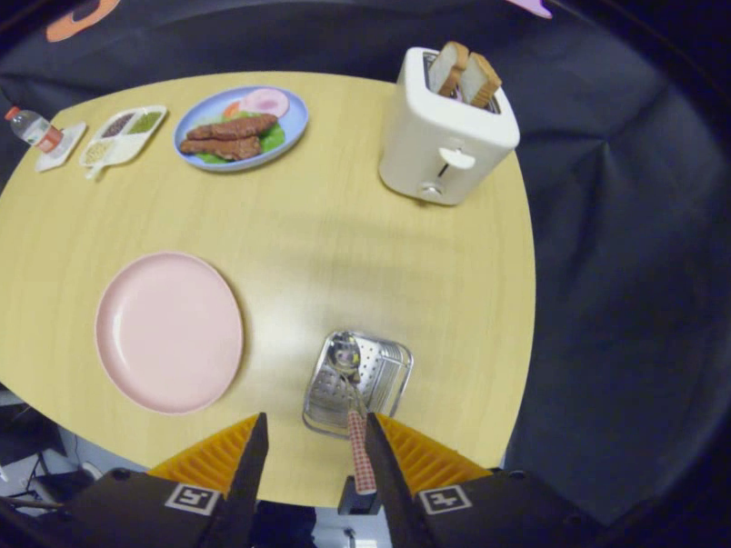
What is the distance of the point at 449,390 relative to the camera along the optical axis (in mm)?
338

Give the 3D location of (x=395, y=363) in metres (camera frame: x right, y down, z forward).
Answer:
(0.037, 0.114, 0.317)

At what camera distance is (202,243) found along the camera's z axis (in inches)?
12.75

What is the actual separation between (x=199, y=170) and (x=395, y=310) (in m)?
0.345

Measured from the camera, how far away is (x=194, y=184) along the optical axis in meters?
0.336

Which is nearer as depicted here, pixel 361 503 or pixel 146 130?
pixel 361 503

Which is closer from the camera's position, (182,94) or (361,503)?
(361,503)

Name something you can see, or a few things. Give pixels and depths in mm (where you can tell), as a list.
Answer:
- checked utensil handle (360, 453)
- wire cutlery holder (399, 362)
- desk (374, 234): 364 mm
- pink plate (169, 331): 286 mm

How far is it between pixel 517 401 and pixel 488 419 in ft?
0.188

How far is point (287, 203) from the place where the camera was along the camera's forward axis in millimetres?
353

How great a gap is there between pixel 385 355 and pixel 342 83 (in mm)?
515

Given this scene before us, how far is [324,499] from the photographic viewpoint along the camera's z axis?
273mm

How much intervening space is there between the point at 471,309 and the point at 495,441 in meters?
0.230

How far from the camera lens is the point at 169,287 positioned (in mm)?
295

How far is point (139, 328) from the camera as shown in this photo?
0.904 feet

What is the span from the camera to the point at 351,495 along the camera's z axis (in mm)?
267

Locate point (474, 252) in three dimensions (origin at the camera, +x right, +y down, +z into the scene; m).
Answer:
(0.150, -0.036, 0.384)

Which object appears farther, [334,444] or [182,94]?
[182,94]
